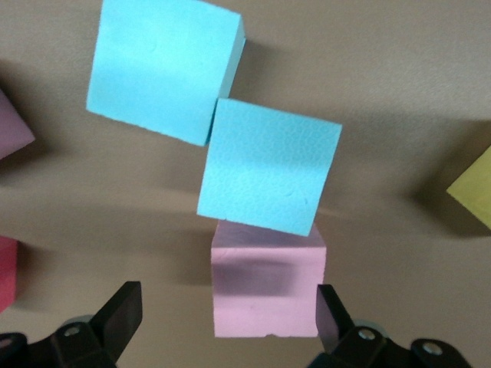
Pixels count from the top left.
A string stretched from the pink block at (x=268, y=271) to the matte pink foam cube at (x=8, y=244) would measure 7.8 inches.
To grasp the cyan block at (x=270, y=159), the gripper must open about 2.3 inches.
The distance between the lens and the matte pink foam cube at (x=8, y=244) is 8.6 inches.
